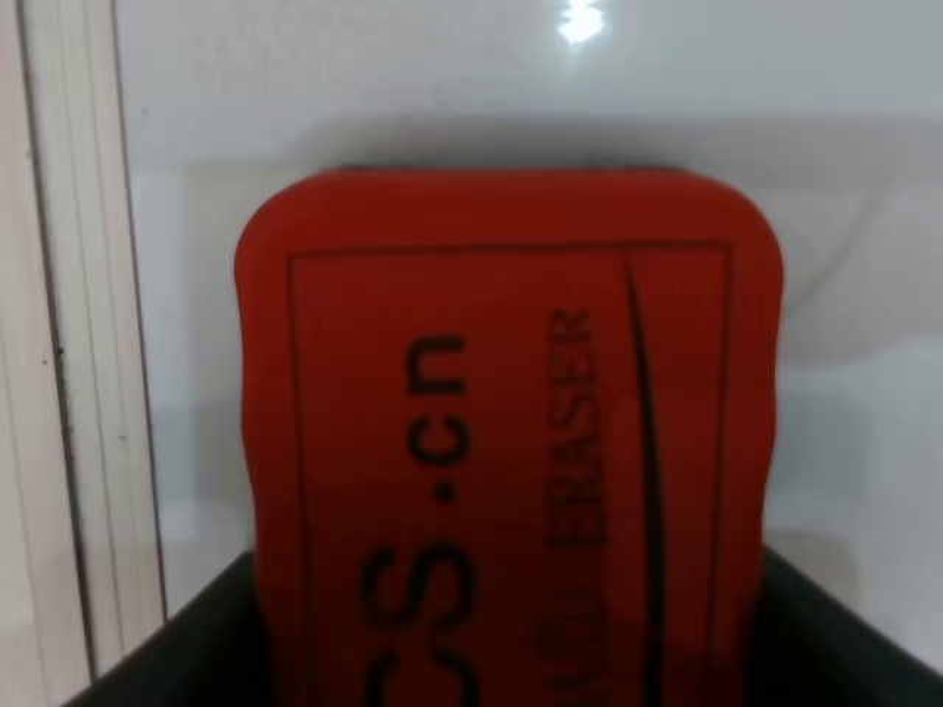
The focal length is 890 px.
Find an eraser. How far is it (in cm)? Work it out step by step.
Position in the image: (510, 442)
Opposite edges: (243, 438), (774, 438)
Span in the image = 774 − 243 = 531 px
Physical span ≈ 5.2 cm
Distance = focal length × physical span ÷ span in the image = 890 × 5.2 ÷ 531 = 8.7 cm
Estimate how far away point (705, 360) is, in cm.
8.7
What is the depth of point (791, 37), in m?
0.103
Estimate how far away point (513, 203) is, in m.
0.086
